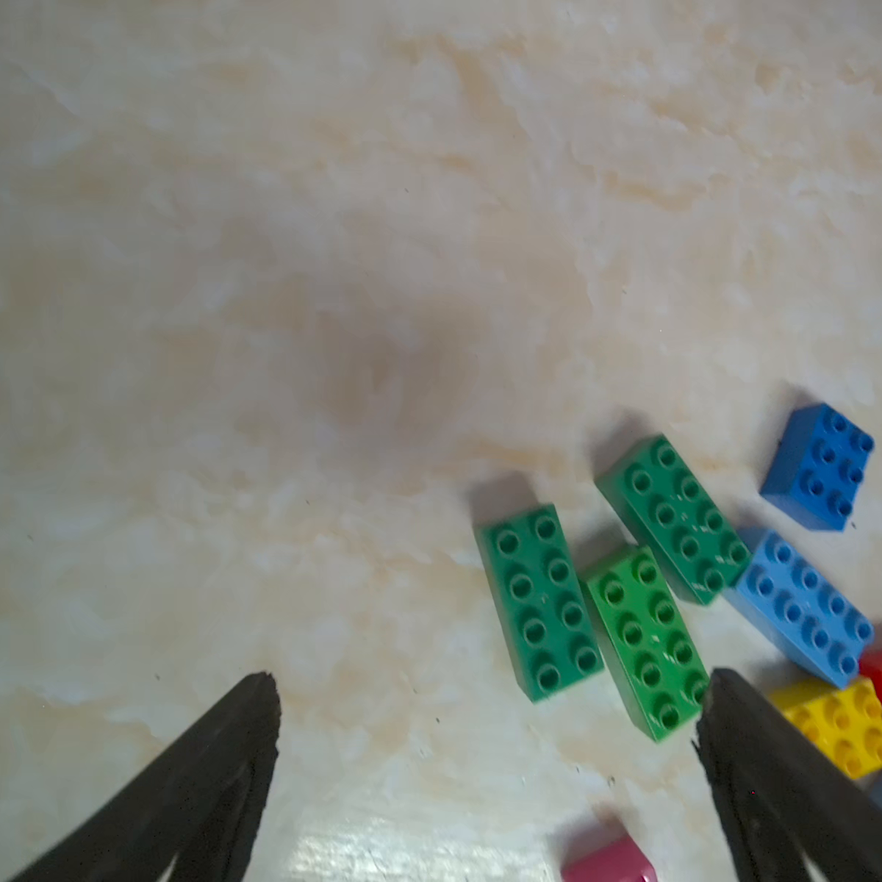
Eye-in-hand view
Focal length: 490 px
Estimate the distance from the fingertips to the yellow square brick seen at (835, 714). Answer: 18.8 centimetres
Figure out the distance from the fingertips to the green brick seen at (556, 656). Answer: 9.8 centimetres
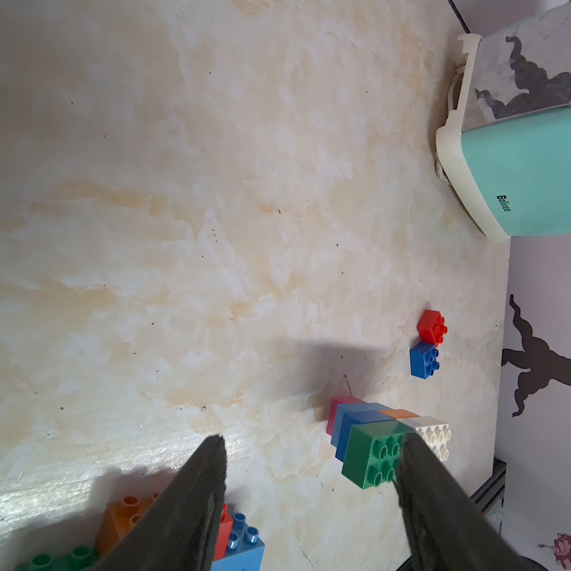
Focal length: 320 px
Estimate the distance from the fingertips to the green brick seen at (373, 445). Answer: 13.6 centimetres
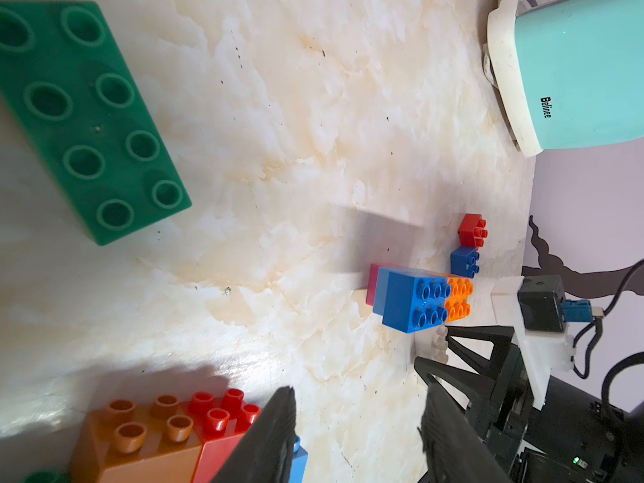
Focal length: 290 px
Estimate the distance from the fingertips to the small blue brick seen at (465, 255). Answer: 27.9 centimetres
